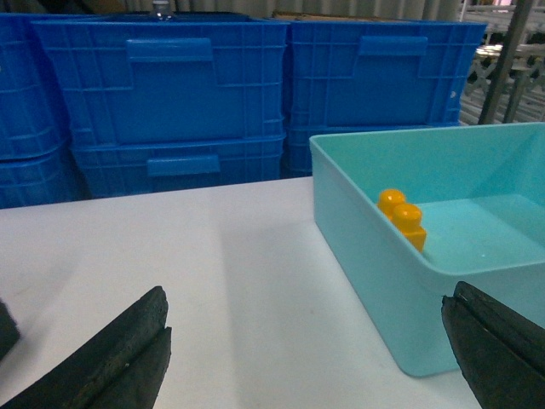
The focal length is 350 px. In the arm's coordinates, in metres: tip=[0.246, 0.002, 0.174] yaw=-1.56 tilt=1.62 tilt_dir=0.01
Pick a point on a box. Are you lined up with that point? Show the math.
Box: pixel (374, 282)
Going straight down, the gripper lands: below the picture
Gap right in the picture ≈ 0.063 m
Gap up in the picture ≈ 0.130 m
Picture right, in the arm's axes = (cos(yaw), sin(yaw)) = (cos(-1.56), sin(-1.56)) = (0.011, -1.000)
Picture up, in the arm's axes = (-sin(yaw), cos(yaw)) = (1.000, 0.011)
Move = gap right · picture right + gap up · picture up = 0.063 · (0.011, -1.000) + 0.130 · (1.000, 0.011) = (0.131, -0.062) m
New position = tip + move = (0.246, 0.002) + (0.131, -0.062) = (0.377, -0.060) m
Distance to move = √(0.131² + (-0.062)²) = 0.145 m
Lined up (within 0.02 m)? 0.145 ≥ 0.02, so no
